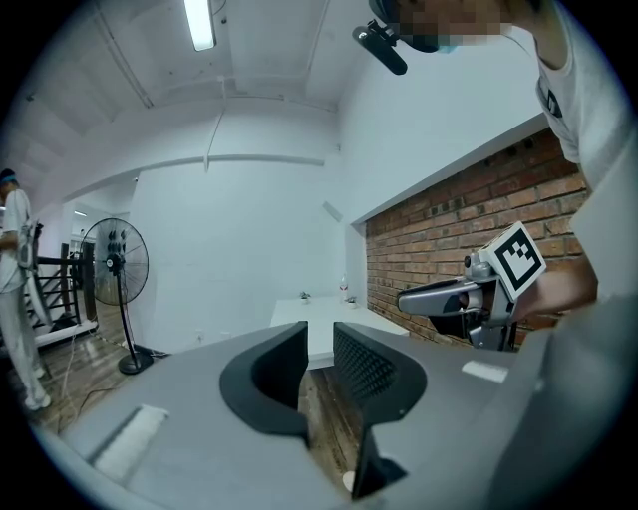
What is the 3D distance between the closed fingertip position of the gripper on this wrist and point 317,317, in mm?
774

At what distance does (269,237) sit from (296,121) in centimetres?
140.8

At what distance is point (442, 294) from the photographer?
0.15m

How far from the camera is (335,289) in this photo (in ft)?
4.63

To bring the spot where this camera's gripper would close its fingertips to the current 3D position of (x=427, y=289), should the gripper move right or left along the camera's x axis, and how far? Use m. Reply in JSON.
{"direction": "right", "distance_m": 0.133}

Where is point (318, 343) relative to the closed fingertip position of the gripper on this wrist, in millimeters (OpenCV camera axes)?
(-20, 297, 413)

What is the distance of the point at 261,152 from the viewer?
4.201 ft

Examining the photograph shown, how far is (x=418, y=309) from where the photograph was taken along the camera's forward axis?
167 millimetres

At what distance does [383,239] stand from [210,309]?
1.57 metres

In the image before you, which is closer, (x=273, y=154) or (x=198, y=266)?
(x=198, y=266)

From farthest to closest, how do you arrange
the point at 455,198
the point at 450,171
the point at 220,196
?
1. the point at 220,196
2. the point at 455,198
3. the point at 450,171

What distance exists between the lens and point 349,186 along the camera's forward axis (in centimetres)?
132.0

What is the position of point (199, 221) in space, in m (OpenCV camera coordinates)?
(-1.116, -0.278, 1.145)

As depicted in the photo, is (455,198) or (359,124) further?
(359,124)

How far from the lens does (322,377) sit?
113.1cm

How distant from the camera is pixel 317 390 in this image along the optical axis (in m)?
0.96

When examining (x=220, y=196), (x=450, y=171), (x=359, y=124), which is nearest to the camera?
(x=450, y=171)

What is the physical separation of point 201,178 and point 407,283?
6.431 feet

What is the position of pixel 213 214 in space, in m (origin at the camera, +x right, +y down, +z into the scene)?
(-0.986, -0.341, 1.184)

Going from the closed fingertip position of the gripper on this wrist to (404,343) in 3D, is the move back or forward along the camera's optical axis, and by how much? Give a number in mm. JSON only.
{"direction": "back", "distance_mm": 43}

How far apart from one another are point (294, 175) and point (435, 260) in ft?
4.56

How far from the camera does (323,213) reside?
1445 millimetres

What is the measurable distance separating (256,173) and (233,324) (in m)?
1.43

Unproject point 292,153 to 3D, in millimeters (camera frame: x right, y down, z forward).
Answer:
(-296, -1002, 1360)

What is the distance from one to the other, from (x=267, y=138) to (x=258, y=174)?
43.4cm

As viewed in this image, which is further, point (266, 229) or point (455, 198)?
point (266, 229)

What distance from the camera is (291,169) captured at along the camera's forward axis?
1.40m
